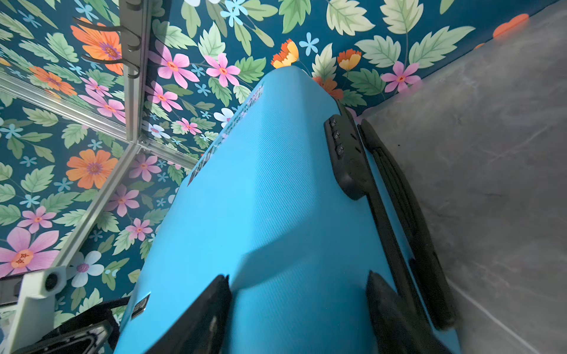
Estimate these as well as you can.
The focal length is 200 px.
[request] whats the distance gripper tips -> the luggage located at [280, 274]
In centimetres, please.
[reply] 1.6
